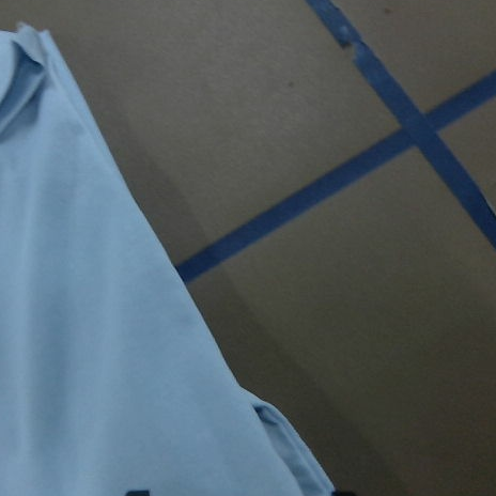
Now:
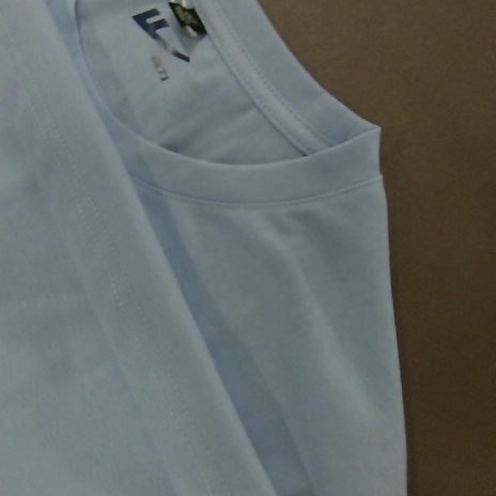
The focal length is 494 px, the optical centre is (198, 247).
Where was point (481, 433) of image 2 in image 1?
out of view
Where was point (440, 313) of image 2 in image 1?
out of view
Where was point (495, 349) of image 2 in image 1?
out of view
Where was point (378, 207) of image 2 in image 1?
out of view
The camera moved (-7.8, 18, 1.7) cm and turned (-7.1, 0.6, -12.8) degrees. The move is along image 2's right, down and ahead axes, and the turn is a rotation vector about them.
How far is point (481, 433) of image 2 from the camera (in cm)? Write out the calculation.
Match in image 1: out of view, so can't triangulate
Depth ~ 17.7 cm
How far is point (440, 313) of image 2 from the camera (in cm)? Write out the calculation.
Match in image 1: out of view, so can't triangulate
Depth ~ 18.4 cm
